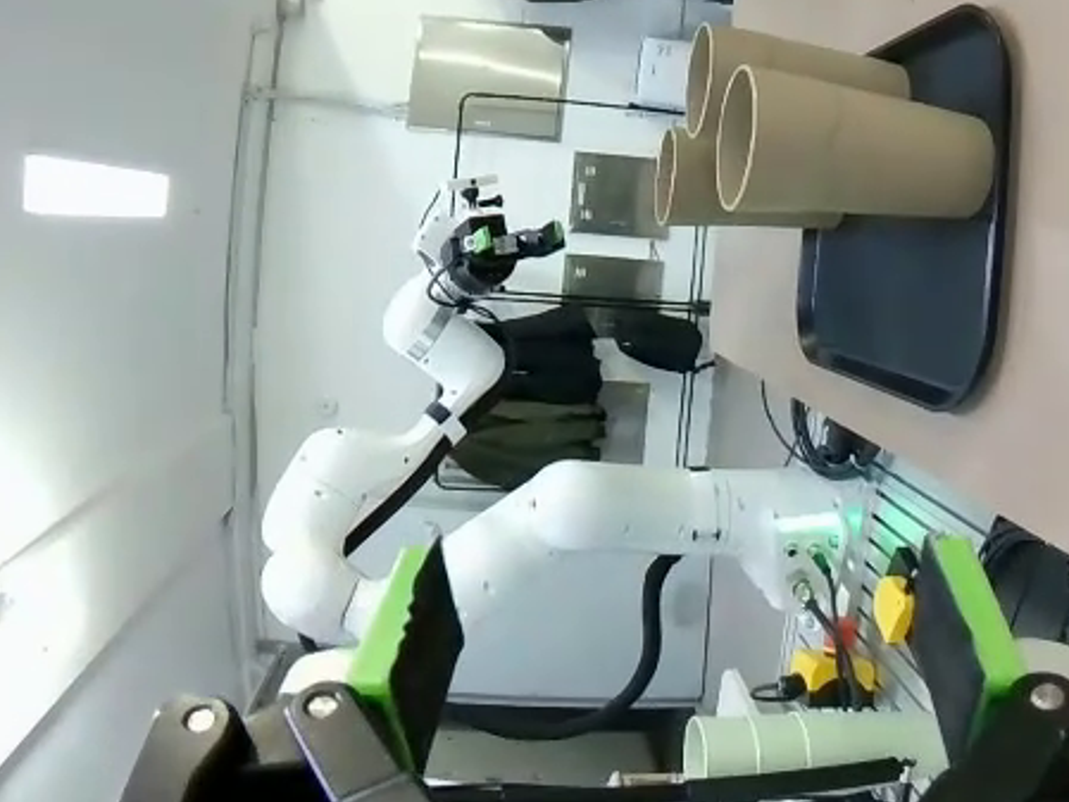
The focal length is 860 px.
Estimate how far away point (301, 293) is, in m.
4.246
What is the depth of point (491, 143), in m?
4.349
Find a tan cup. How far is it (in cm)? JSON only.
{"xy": [803, 143], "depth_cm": 46.1}
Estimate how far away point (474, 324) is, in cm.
115.9
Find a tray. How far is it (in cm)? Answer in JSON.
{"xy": [898, 293], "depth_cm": 62.8}
